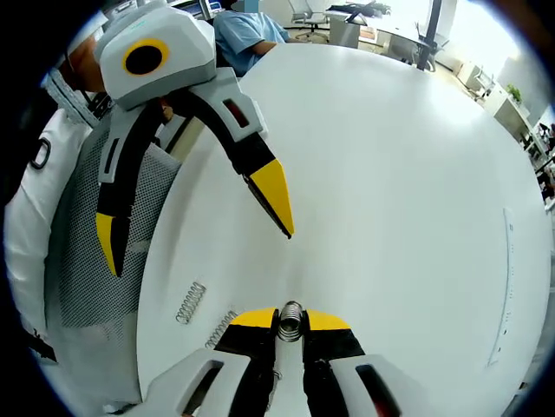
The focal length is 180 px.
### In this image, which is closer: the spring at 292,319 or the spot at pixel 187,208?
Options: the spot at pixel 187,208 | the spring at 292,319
the spring at 292,319

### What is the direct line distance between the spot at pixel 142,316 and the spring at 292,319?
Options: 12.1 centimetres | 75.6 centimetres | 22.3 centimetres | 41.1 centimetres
22.3 centimetres

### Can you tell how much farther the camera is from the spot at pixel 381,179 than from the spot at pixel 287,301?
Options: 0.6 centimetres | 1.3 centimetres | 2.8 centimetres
2.8 centimetres

